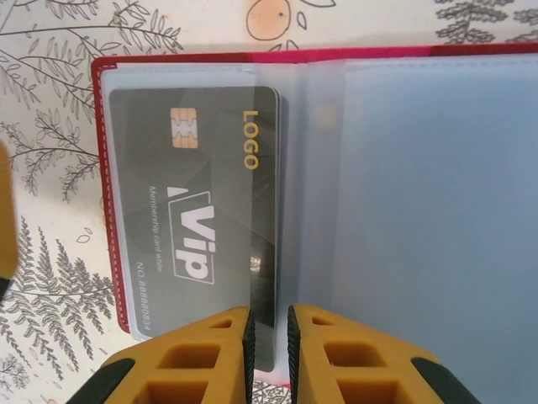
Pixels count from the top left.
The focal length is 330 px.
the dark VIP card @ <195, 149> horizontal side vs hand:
Left.
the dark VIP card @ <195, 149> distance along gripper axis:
0.022 m.
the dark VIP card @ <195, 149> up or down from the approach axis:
Up.
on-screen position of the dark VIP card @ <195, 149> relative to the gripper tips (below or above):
Above.
